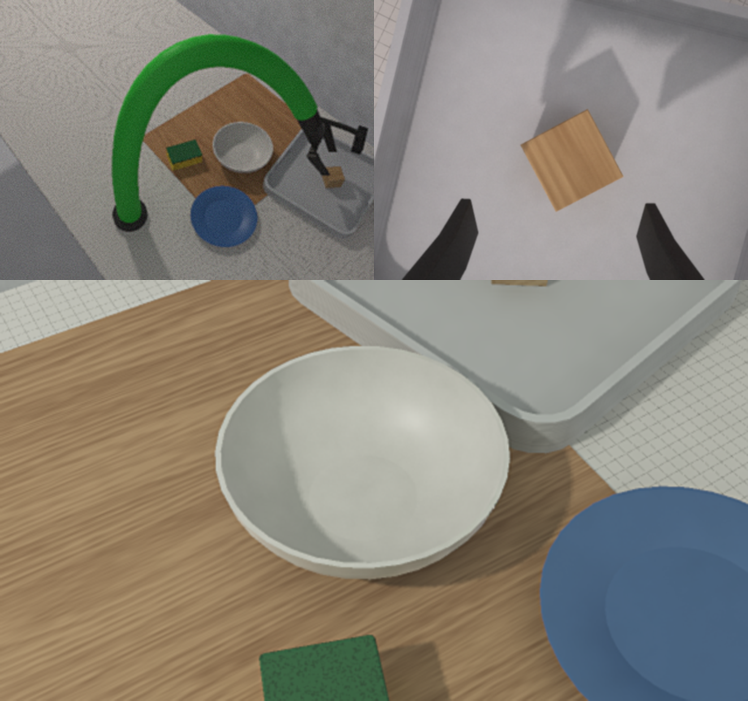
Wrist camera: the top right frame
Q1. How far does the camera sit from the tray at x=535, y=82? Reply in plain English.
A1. It's roughly 7.2 in from the lens.

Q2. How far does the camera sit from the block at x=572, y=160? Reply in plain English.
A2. It's roughly 5.5 in from the lens.

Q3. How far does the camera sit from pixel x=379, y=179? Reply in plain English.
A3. It's roughly 6.6 in from the lens.

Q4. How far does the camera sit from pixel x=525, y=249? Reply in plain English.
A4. It's roughly 7.3 in from the lens.

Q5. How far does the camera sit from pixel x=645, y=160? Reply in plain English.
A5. It's roughly 7.1 in from the lens.

